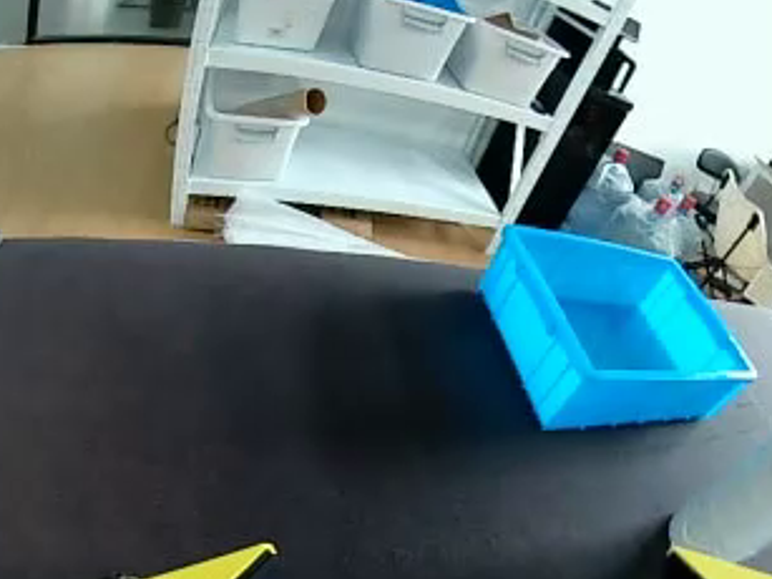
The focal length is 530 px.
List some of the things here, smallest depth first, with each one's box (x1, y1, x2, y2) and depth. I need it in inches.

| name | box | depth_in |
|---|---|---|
| blue plastic bin | [480, 227, 757, 430] | 20.3 |
| white metal shelf | [206, 38, 551, 131] | 45.0 |
| cardboard tube | [234, 88, 327, 118] | 48.6 |
| white plastic bin | [194, 98, 309, 181] | 49.5 |
| white plastic bin | [450, 20, 568, 106] | 51.1 |
| white metal shelf | [189, 121, 500, 229] | 60.7 |

